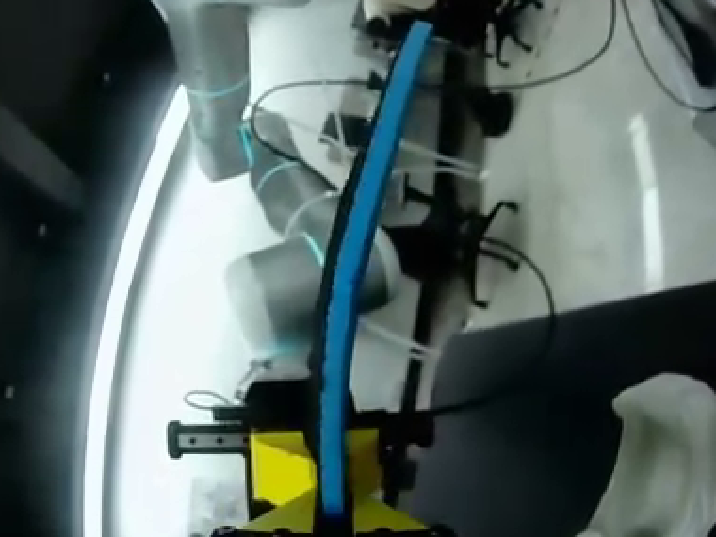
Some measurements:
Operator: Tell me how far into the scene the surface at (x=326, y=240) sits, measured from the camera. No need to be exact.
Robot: Looks like 39 cm.
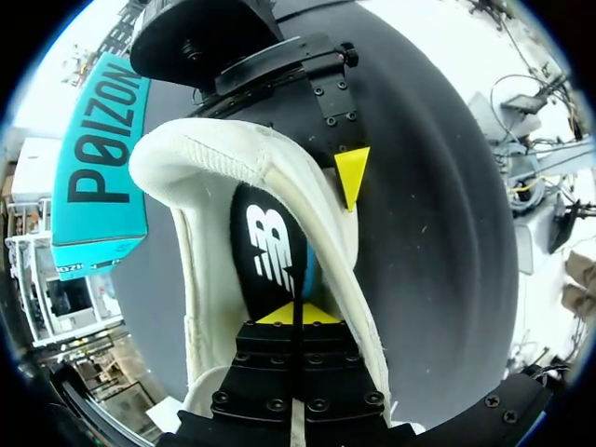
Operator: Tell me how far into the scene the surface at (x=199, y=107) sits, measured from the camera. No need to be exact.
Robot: Looks like 11 cm.
